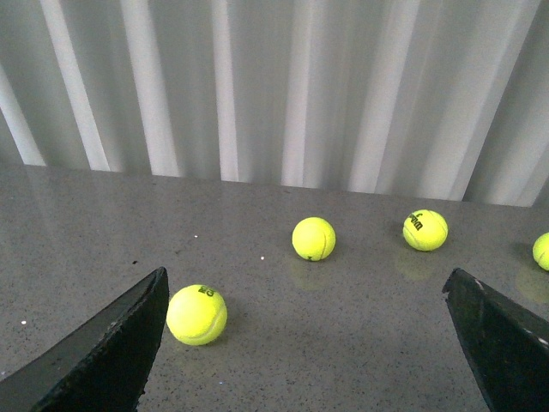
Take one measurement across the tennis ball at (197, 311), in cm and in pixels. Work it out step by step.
True size ≈ 6.6 cm
Opposite edges: (191, 345), (203, 285)
Size in pixels = sqrt((203 - 191)^2 + (345 - 285)^2) = 61 px
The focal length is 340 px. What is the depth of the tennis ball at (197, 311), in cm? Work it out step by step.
Depth = focal length * true size / size in pixels = 340 * 6.6 / 61 = 36.8 cm
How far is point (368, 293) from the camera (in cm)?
48.2
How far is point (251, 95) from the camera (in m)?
0.660
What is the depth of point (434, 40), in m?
0.592
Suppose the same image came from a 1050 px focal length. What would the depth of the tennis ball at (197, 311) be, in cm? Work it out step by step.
Depth = focal length * true size / size in pixels = 1050 * 6.6 / 61 = 113.6 cm
